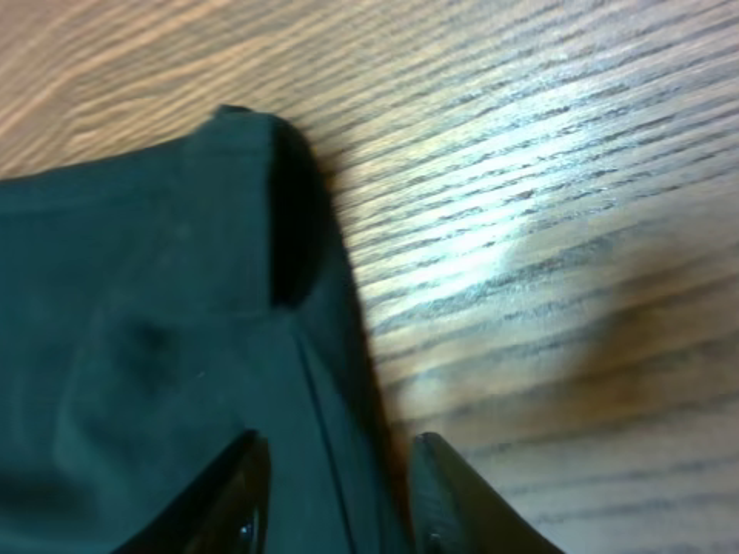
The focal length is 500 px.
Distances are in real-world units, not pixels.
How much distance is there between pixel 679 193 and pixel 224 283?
0.114 m

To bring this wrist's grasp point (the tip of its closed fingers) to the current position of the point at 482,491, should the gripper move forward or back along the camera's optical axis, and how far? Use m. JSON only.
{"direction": "back", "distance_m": 0.026}

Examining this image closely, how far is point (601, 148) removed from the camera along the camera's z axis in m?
0.112

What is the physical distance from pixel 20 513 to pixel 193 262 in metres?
0.134

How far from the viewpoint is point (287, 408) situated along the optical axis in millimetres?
143

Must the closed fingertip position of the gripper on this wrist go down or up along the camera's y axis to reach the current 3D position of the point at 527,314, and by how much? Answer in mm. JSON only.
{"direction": "up", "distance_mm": 26}

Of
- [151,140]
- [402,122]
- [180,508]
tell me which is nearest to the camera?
[180,508]

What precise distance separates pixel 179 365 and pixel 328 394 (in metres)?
0.053

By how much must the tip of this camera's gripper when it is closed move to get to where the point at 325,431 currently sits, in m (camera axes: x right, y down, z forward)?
(-0.006, 0.009, 0.044)

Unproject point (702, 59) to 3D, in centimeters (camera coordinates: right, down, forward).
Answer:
(6.8, -4.4, 10.5)

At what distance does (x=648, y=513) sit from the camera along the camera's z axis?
0.112 meters

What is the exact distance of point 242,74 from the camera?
14.4 cm

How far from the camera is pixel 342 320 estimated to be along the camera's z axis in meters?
0.135

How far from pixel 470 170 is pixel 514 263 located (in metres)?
0.025

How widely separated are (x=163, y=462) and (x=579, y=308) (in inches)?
5.33

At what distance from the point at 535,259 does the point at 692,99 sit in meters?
0.045

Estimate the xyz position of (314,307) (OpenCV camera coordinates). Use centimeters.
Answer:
(-1.5, 0.8, 13.7)

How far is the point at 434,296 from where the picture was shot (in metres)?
0.127

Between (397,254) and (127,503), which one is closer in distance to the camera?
(397,254)

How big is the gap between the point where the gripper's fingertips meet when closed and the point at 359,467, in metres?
0.044

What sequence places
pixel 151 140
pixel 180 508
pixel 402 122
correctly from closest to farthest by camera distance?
pixel 180 508 → pixel 402 122 → pixel 151 140

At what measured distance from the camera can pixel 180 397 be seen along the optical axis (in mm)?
157

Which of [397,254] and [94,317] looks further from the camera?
[94,317]

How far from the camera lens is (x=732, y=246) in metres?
0.105

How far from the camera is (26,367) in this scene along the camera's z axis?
7.23 inches

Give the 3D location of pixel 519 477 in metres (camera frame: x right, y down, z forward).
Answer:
(0.036, 0.048, 0.122)

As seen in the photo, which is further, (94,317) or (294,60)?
(94,317)
